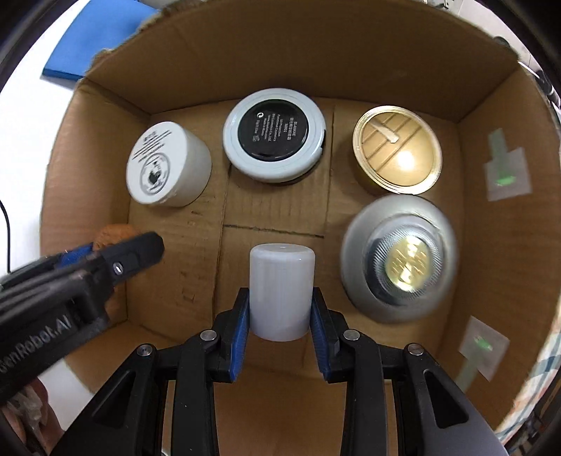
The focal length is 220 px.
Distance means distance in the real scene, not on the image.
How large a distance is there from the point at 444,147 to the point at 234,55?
176 mm

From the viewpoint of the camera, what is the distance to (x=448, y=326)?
4.96 inches

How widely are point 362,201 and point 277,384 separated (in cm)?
15.6

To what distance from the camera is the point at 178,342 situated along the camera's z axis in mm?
178

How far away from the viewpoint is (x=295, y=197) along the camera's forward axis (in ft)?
0.519

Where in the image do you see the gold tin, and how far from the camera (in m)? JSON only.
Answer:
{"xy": [397, 149], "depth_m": 0.111}

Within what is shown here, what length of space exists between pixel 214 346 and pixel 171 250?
13.5cm

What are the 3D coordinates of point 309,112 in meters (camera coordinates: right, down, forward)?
(0.021, -0.086, 0.128)

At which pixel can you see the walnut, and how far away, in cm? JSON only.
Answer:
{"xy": [116, 234], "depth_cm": 12.0}

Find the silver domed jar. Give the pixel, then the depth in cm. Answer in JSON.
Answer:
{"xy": [397, 261], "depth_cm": 9.0}

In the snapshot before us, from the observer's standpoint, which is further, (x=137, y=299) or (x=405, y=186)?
(x=137, y=299)

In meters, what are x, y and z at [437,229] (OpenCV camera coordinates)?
(0.079, -0.004, 0.086)

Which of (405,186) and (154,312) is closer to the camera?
(405,186)

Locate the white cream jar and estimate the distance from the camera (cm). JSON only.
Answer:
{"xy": [168, 164], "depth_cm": 13.4}

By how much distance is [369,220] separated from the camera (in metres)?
0.096

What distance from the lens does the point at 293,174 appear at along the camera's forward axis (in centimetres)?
13.6

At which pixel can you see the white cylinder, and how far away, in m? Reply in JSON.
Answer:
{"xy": [280, 290], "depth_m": 0.095}

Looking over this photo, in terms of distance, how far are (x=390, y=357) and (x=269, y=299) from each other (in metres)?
0.059

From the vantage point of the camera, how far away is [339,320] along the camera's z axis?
8.8 centimetres

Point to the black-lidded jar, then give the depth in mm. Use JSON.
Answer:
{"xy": [275, 134], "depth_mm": 133}

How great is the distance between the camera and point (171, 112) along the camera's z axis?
0.585 ft

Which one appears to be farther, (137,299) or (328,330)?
(137,299)

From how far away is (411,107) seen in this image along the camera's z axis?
0.130 metres
